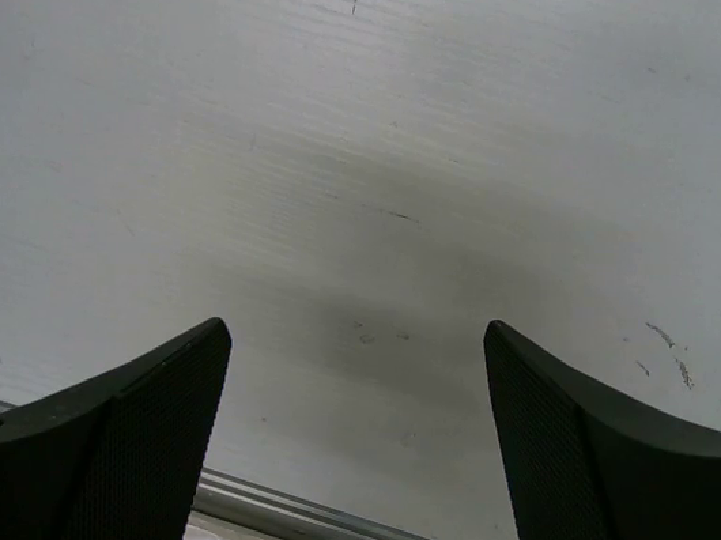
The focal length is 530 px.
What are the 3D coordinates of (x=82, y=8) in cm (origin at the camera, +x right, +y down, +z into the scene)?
(-9.9, -9.4, 19.2)

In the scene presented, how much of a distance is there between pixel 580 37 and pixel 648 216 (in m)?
0.068

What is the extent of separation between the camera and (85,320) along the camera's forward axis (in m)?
0.243

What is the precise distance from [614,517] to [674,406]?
17.8 cm

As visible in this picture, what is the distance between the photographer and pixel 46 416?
0.082 m

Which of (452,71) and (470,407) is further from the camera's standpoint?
(470,407)

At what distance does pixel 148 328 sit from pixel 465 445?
151 mm

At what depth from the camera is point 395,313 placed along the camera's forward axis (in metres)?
0.219

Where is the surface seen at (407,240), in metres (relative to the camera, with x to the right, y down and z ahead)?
(0.018, -0.012, 0.206)

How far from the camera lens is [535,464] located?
0.102 metres

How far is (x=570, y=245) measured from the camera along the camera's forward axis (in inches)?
7.79

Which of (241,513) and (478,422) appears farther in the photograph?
(241,513)

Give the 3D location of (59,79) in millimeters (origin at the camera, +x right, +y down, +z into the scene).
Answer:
(-114, -72, 203)

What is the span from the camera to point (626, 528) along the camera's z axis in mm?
65

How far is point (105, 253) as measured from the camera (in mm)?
229

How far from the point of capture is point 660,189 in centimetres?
18.6

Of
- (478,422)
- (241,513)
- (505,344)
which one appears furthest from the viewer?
(241,513)

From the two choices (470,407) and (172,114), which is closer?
(172,114)

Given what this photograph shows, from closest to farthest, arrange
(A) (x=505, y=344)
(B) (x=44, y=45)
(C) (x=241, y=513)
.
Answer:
1. (A) (x=505, y=344)
2. (B) (x=44, y=45)
3. (C) (x=241, y=513)

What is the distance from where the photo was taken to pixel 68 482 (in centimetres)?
7.5

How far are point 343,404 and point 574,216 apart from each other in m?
0.127

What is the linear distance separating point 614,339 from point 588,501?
0.149 metres

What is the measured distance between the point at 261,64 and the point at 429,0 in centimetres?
6.2
